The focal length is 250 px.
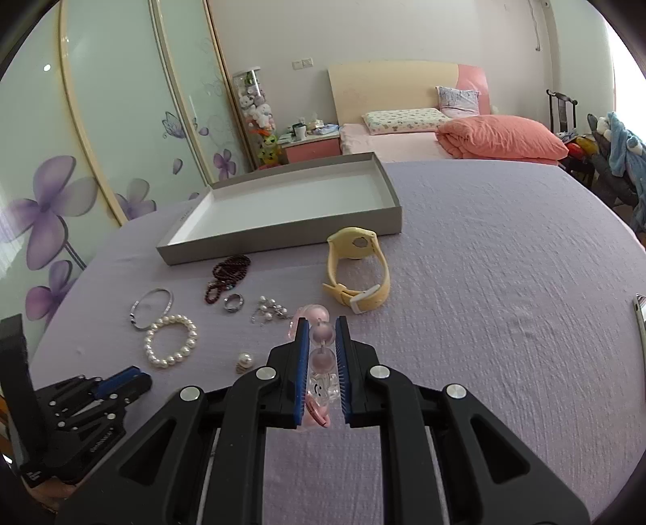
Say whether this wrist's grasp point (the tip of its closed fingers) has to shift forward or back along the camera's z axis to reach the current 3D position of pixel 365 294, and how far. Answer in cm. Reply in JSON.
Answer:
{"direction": "forward", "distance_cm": 6.0}

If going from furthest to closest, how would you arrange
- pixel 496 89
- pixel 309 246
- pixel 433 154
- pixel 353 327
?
pixel 496 89 > pixel 433 154 > pixel 309 246 > pixel 353 327

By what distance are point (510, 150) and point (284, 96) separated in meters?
1.859

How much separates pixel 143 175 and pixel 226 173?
2.841ft

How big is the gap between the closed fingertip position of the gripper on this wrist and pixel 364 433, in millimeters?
78

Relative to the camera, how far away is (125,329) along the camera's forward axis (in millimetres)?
237

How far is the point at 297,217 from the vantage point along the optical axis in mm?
337

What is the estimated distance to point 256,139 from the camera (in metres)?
1.993

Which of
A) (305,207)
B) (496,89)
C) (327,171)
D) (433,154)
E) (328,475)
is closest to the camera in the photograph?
(328,475)

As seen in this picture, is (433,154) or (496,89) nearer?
(433,154)

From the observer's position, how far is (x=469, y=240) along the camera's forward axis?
0.793 feet

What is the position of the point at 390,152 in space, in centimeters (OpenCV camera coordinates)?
(39.2, -63.3, 131.1)

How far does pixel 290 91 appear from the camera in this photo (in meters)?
1.822

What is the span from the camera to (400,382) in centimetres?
6.6

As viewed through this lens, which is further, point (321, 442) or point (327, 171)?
point (327, 171)

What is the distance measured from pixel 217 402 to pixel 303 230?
222 millimetres

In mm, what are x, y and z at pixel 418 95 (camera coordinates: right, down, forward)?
(841, -1464, 1708)

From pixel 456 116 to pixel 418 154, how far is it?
0.844 meters

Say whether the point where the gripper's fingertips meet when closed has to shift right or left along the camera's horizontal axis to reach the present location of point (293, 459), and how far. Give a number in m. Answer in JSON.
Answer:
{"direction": "left", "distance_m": 0.020}

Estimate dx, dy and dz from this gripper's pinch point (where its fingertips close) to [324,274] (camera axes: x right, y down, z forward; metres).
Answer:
(0.000, -0.025, 0.119)

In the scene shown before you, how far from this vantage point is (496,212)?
27.0 centimetres

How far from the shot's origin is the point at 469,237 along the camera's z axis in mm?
246

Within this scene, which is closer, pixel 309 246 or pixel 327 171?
pixel 309 246

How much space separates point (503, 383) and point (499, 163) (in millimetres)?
452

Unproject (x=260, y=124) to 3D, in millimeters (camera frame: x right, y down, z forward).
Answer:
(-528, -1169, 1852)

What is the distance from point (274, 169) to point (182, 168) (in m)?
1.175

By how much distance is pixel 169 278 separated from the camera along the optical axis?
296 mm
